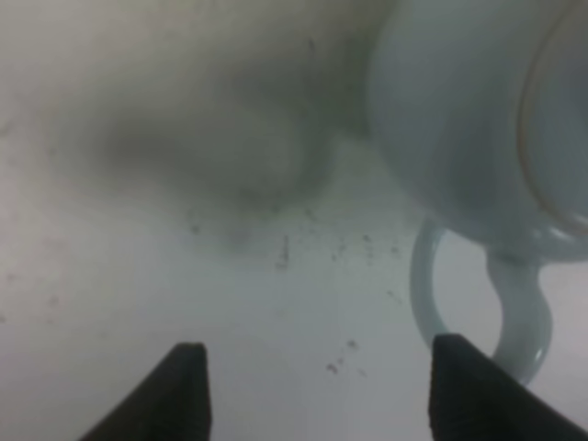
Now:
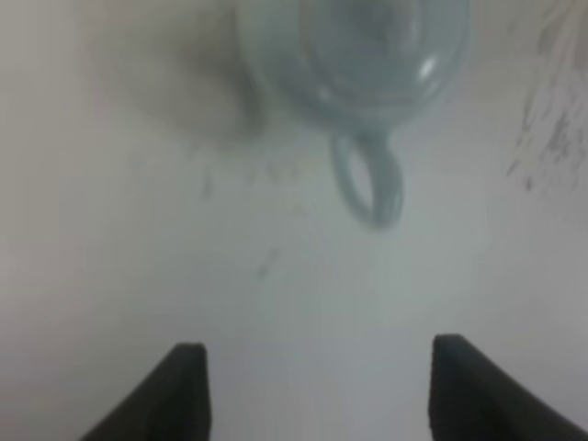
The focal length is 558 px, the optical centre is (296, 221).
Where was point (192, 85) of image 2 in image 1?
[294, 137]
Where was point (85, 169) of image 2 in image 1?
[141, 234]
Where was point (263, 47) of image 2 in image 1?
[393, 93]
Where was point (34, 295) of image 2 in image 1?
[54, 387]
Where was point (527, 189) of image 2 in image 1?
out of view
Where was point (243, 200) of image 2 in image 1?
[335, 284]
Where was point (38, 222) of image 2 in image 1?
[69, 298]
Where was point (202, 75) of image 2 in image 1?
[309, 124]
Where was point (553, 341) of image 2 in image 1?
out of view
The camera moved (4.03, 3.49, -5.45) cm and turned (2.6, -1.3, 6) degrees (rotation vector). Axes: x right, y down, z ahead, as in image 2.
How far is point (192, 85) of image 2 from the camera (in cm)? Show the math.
In image 1: (294, 137)
Lens distortion: small
With the camera's turn undone = (294, 137) rotated by (-2.6, 1.3, -6) degrees = (299, 163)
Parallax in x = 299 - 192 = 107 px
Pixels from centre = 299 - 296 = 3 px
Depth = (focal length * move right - pixels from centre * move ahead) / parallax = (558 * 4.03 - 3 * (-5.45)) / 107 = (2248.74 - (-16.35)) / 107 = 2265.09 / 107 = 21.2 cm
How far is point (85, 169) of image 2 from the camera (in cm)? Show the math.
In image 1: (141, 234)
Lens distortion: small
With the camera's turn undone = (141, 234) rotated by (-2.6, 1.3, -6) degrees = (158, 275)
Parallax in y = 275 - 169 = 106 px
Pixels from centre = 275 - 221 = 54 px
Depth = (focal length * move down - pixels from centre * move ahead) / parallax = (558 * 3.49 - 54 * (-5.45)) / 106 = (1947.42 - (-294.3)) / 106 = 2241.72 / 106 = 21.1 cm
